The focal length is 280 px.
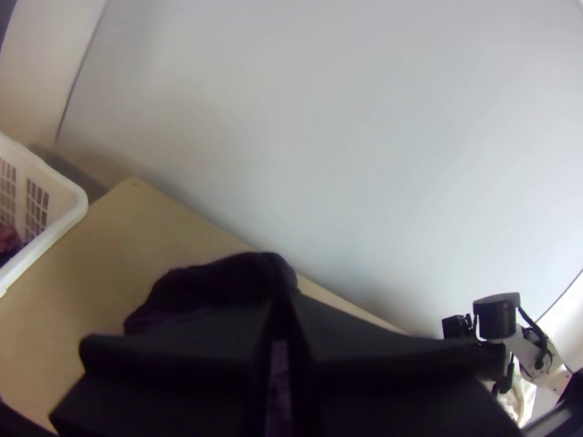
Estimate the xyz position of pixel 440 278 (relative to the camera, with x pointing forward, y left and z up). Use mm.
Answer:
(741, -442, -174)

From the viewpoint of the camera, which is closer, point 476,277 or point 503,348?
point 503,348

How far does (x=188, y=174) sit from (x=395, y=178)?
49.1 cm

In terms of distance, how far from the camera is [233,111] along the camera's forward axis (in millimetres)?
576

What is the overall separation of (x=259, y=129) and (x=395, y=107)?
299 mm

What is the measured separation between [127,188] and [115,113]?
0.864ft

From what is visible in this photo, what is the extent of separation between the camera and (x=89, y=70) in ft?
1.742

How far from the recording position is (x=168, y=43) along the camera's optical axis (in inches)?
19.95

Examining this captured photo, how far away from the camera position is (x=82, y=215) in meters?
0.357

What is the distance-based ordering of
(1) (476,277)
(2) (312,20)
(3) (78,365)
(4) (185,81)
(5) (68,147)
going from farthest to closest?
1. (1) (476,277)
2. (5) (68,147)
3. (4) (185,81)
4. (2) (312,20)
5. (3) (78,365)

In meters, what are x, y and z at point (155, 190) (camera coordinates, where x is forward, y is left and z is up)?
(0.538, 0.282, 0.059)

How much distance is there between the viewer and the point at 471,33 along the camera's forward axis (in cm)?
43.8

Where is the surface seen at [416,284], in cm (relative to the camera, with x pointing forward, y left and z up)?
(75.4, -36.8, -19.2)

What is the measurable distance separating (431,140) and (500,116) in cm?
21.3

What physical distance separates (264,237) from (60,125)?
2.321 ft

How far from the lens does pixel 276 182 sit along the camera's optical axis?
64.5 cm

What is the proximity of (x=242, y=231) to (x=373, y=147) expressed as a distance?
378mm

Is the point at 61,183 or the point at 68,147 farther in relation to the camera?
the point at 68,147

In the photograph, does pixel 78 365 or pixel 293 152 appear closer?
pixel 78 365

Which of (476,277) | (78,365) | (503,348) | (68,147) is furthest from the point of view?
(476,277)

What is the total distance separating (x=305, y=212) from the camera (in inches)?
26.55

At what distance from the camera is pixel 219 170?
0.639 meters

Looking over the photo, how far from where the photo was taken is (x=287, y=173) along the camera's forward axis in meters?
0.633
